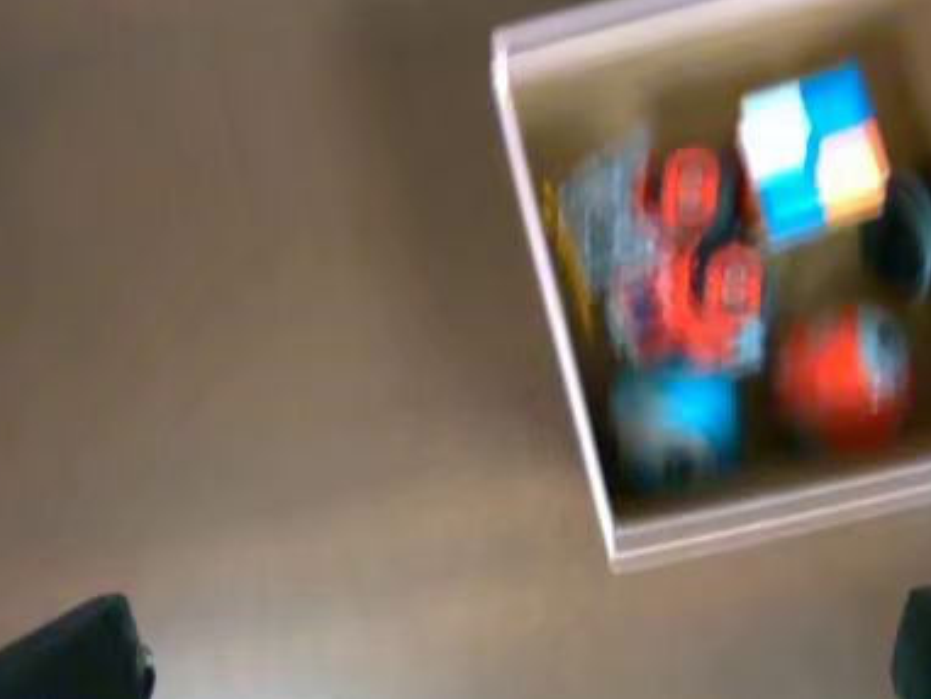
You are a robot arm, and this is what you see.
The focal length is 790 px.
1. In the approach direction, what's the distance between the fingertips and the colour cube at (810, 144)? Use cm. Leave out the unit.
26.2
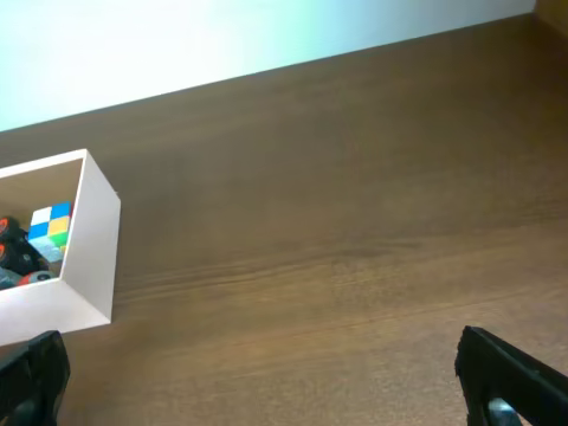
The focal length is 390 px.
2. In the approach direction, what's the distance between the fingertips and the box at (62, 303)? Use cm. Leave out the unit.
23.6
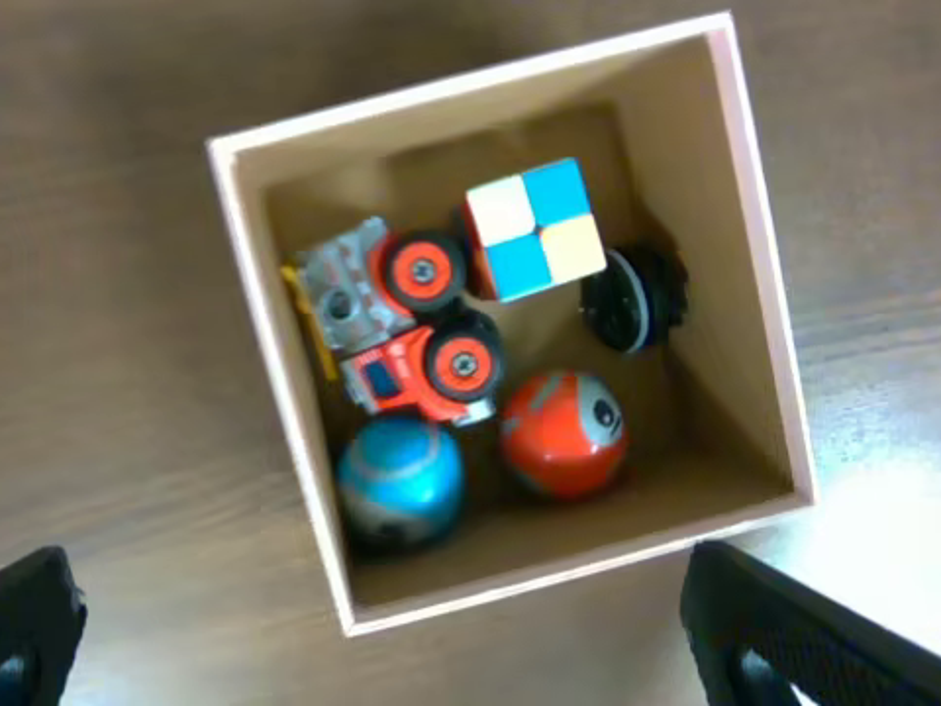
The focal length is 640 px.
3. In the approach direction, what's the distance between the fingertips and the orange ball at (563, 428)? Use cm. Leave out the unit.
16.8
